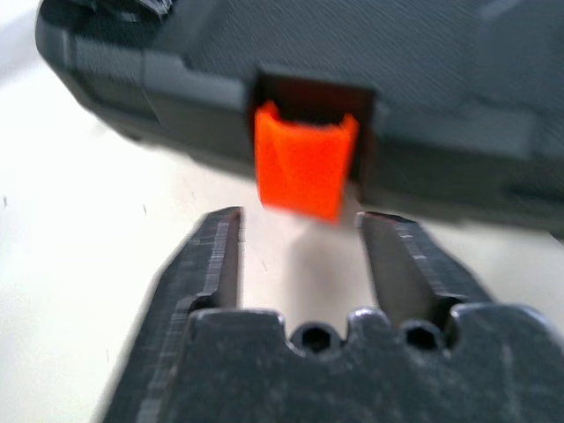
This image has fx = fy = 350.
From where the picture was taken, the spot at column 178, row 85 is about 11 centimeters away.
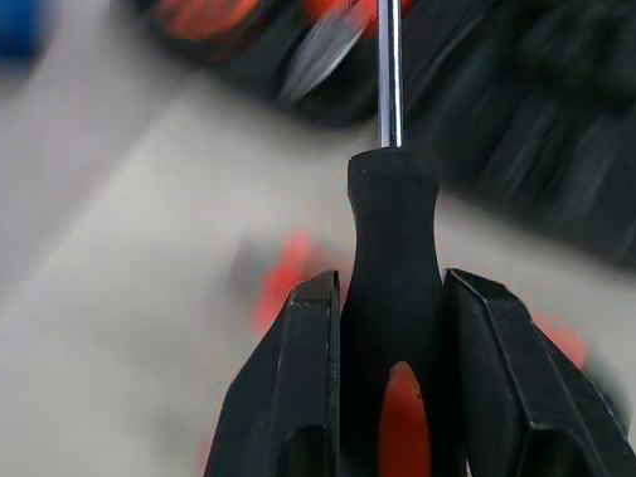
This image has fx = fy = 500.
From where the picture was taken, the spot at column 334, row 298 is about 8 centimeters away.
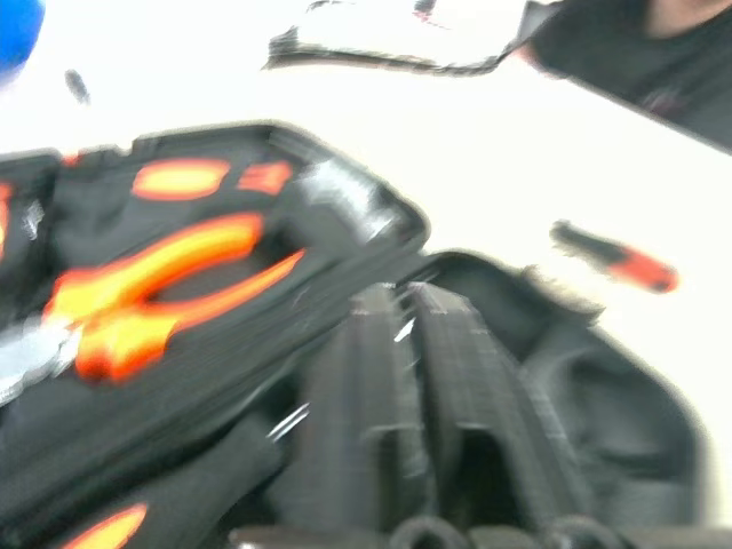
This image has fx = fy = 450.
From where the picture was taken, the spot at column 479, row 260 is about 24 centimeters away.
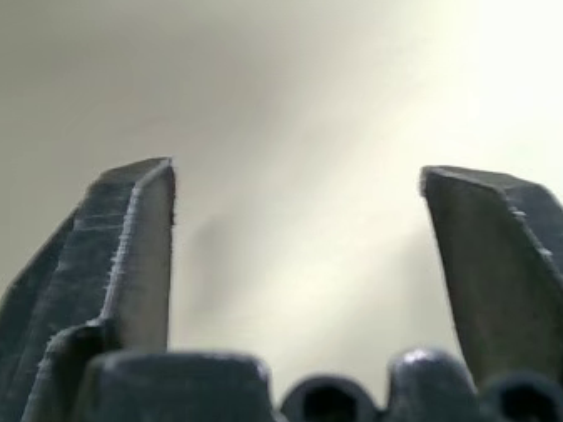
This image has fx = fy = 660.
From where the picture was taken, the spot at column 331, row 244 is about 13 centimeters away.
